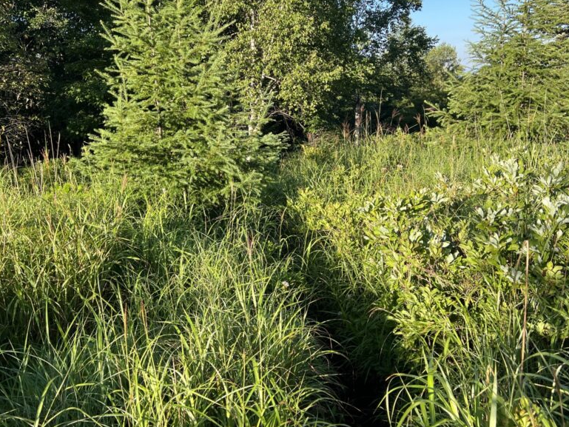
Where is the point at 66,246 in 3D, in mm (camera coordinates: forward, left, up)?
(2972, 1454, -217)

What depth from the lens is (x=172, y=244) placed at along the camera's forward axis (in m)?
3.43

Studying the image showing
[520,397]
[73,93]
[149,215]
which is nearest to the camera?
[520,397]

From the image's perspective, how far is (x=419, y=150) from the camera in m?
7.45

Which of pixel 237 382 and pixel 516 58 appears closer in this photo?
pixel 237 382

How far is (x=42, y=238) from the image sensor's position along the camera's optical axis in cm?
295

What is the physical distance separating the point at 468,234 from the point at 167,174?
3.10m

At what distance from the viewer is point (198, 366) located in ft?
6.69

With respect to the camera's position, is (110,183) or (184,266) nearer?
(184,266)

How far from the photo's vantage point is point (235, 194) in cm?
465

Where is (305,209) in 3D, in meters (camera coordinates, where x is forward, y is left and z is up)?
(4.74, -0.22, 0.05)

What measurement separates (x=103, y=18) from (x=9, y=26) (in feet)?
28.0

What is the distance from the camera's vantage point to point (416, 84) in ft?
82.1

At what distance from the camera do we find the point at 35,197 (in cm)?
388

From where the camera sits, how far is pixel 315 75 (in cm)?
1459

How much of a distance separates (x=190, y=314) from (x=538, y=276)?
190 centimetres

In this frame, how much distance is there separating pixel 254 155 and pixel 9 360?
3218 millimetres

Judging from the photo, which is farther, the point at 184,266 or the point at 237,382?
the point at 184,266

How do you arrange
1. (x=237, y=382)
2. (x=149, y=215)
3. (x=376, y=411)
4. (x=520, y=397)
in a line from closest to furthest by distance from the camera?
(x=520, y=397) < (x=237, y=382) < (x=376, y=411) < (x=149, y=215)

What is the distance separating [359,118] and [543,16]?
596 inches

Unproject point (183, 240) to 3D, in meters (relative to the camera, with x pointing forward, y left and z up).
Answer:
(3.63, 0.82, -0.22)

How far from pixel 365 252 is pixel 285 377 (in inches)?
57.7

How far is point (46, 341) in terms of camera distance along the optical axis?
7.88ft
